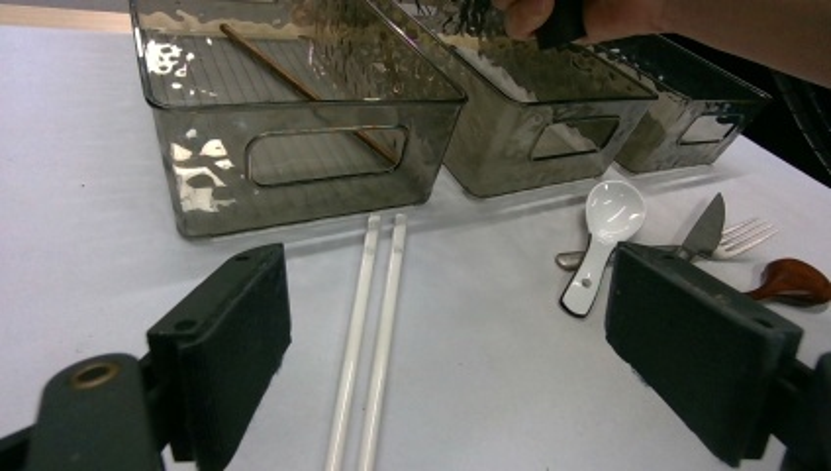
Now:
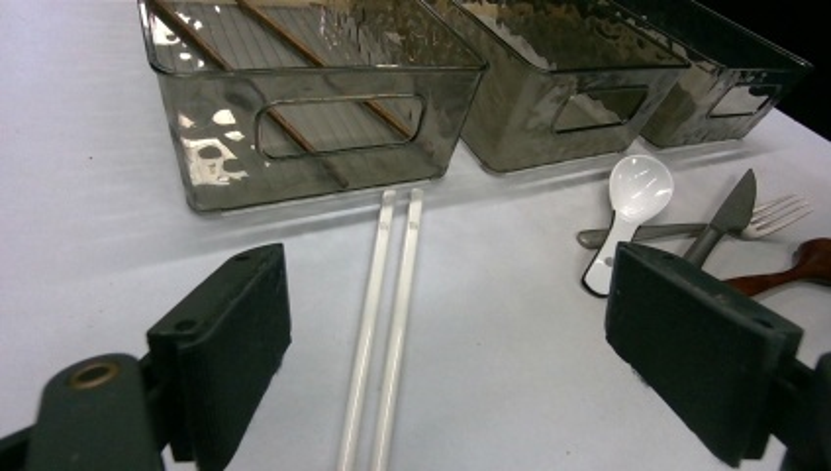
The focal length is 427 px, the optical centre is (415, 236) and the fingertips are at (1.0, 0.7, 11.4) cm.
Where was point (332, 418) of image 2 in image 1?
[318, 438]
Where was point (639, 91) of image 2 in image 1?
[612, 120]
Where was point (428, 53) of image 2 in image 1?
[411, 85]
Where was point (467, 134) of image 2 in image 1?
[449, 161]
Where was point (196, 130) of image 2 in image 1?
[188, 160]
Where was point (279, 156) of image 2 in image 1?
[267, 183]
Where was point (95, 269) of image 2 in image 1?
[85, 295]
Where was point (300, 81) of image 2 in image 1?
[289, 114]
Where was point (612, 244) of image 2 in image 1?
[588, 266]
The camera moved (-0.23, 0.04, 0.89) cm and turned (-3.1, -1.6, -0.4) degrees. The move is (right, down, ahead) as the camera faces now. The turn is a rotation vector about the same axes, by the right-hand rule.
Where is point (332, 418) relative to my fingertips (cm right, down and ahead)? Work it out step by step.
In image 1: (318, 438)
Lens distortion: small
With the camera's turn undone = (318, 438) rotated by (3.1, 1.6, 0.4) degrees = (331, 409)
Shift in y = 409 - 418 = -9 px, too small to triangulate
Estimated depth ≈ 16.0 cm
Right of the camera = (x - centre x) × depth / focal length = (332 - 415) × 16.0 / 427 = -3.1 cm
Down from the camera = (y - centre y) × depth / focal length = (418 - 236) × 16.0 / 427 = 6.8 cm
From the fingertips = (right, down, depth) - fingertips = (-3.1, 6.8, 16.0) - (1.0, 0.7, 11.4) = (-4.1, 6.1, 4.6) cm
If I closed now, would that point be between the fingertips? no
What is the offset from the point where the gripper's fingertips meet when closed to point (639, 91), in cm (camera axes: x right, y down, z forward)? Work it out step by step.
In image 1: (612, 120)
Lens distortion: small
With the camera's turn undone = (612, 120) rotated by (3.1, 1.6, 0.4) degrees = (631, 94)
Shift in x = 631 - 639 = -8 px, too small to triangulate
Estimated depth ≈ 29.7 cm
Right of the camera ≈ 15.8 cm
Down from the camera ≈ -10.2 cm
From the fingertips = (right, down, depth) - fingertips = (15.8, -10.2, 29.7) - (1.0, 0.7, 11.4) = (14.8, -10.9, 18.3) cm
If I closed now, would that point be between the fingertips? no
